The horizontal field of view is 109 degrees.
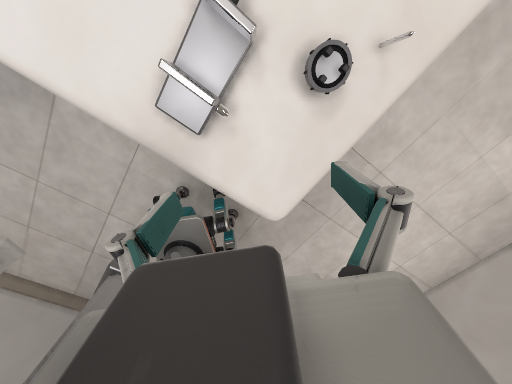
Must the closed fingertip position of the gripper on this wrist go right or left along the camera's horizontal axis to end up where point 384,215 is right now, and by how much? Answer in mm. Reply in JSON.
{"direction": "right", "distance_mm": 67}

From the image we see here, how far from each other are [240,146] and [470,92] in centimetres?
154.4

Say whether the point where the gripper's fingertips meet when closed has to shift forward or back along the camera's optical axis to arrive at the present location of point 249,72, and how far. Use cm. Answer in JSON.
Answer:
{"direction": "forward", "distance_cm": 27.9}

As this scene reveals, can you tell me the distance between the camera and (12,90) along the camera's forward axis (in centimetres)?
106.2

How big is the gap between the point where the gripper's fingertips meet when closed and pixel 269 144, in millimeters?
389

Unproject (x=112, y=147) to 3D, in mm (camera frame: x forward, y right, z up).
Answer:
(1225, -960, 298)

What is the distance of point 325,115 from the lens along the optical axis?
0.501 m

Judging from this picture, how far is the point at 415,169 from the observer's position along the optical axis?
1.342 meters

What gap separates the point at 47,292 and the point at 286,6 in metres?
2.920

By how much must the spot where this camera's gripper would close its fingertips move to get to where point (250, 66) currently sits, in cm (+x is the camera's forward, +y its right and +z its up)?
(27.4, -1.1, 30.2)

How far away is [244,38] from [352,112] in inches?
12.88

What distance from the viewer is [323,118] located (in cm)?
50.5

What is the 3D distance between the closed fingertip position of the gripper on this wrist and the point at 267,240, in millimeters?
1524

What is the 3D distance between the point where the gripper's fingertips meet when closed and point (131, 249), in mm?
103

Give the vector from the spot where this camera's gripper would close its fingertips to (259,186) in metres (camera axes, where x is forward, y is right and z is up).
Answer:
(0.424, 0.014, 0.015)

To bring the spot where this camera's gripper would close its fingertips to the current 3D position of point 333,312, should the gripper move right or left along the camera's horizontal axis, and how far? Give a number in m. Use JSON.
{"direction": "right", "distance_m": 0.021}

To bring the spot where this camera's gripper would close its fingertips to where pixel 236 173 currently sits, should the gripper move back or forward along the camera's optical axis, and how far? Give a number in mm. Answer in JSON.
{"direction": "forward", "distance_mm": 402}

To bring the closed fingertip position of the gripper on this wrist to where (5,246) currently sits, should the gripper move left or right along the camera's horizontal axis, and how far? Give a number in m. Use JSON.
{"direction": "left", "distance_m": 0.253}

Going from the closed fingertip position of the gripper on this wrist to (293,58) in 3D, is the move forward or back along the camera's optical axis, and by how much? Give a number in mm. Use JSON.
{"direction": "forward", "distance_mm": 268}

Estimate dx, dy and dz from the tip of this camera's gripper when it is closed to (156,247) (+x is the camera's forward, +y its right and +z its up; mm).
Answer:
(-38, -70, -44)
